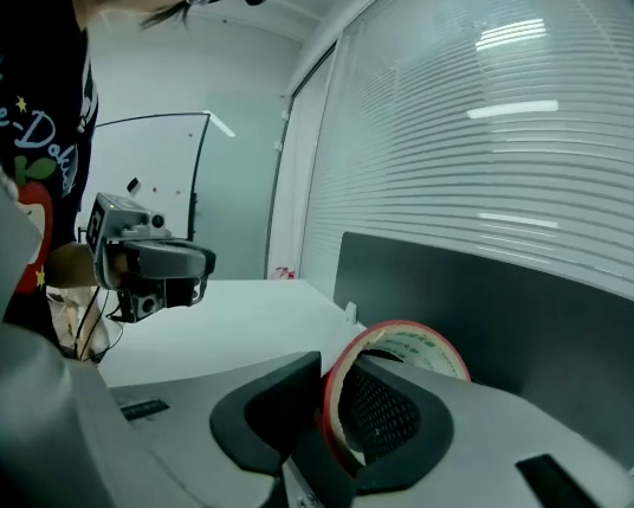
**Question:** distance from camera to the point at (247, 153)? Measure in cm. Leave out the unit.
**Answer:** 150.6

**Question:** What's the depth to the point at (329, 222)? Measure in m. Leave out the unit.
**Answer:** 0.696

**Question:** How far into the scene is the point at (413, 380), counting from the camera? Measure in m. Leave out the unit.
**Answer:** 0.061

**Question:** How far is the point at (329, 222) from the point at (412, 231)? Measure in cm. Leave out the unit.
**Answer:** 36.8

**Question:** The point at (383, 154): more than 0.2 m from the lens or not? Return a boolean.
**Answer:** True

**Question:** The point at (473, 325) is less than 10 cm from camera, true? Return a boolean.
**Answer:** False

